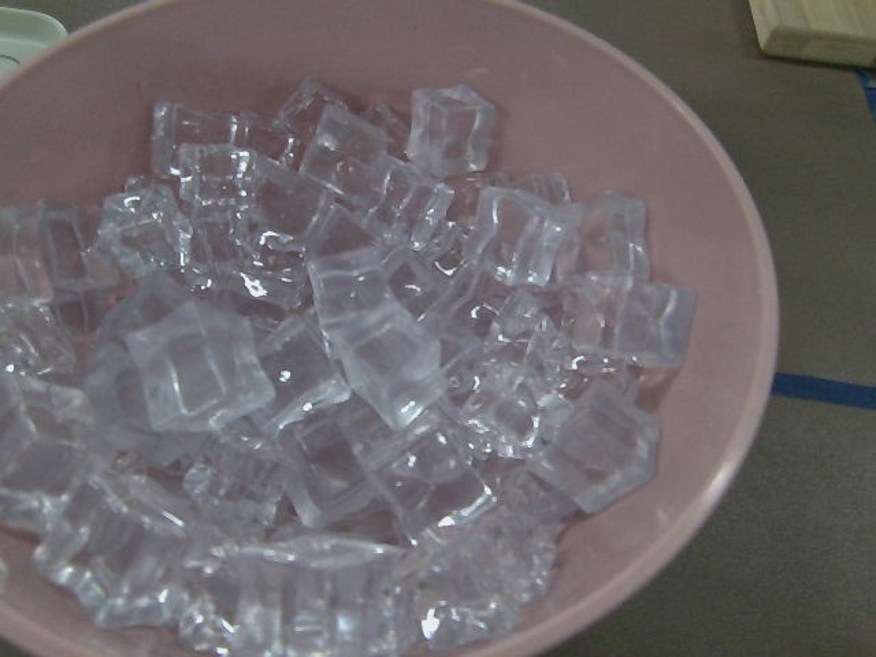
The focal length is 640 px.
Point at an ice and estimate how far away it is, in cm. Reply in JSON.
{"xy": [201, 375], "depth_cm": 14.9}
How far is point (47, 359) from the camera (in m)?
0.145
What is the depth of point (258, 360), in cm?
15.4
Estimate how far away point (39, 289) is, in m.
0.153
